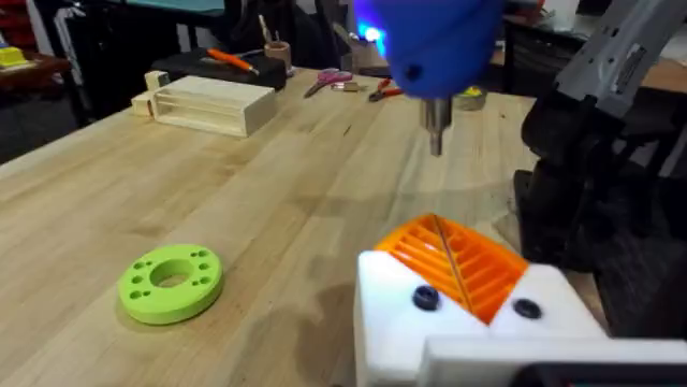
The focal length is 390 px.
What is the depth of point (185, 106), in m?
0.677
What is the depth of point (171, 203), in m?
0.487
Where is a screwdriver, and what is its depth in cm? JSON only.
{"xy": [228, 58], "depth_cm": 78.7}
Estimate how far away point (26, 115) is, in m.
2.756
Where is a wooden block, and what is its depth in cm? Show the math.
Position in the image: (218, 106)
Endpoints: (153, 97), (274, 115)
Size in pixels = sqrt((274 - 153)**2 + (115 - 97)**2) = 122 px
Actual size ~ 21.0 cm
Distance = focal length * actual size / size in pixels = 390 * 21.0 / 122 = 67.1 cm
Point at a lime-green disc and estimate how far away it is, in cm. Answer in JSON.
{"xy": [170, 283], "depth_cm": 37.1}
